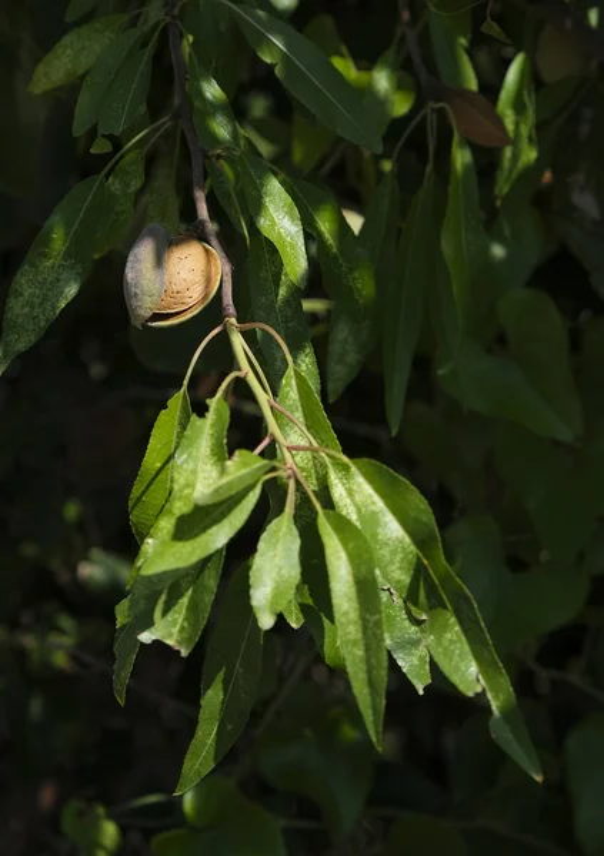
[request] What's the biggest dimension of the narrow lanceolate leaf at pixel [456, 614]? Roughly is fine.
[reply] about 4 inches
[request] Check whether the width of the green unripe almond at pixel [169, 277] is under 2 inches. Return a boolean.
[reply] true
